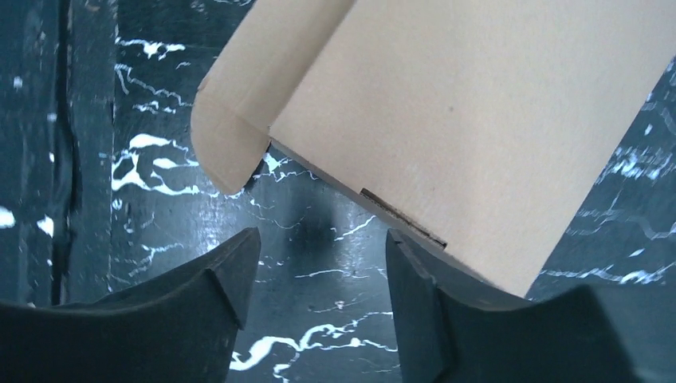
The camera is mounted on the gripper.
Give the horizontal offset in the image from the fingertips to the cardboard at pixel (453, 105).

7.5cm to the right.

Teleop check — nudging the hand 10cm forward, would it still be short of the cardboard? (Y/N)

N.

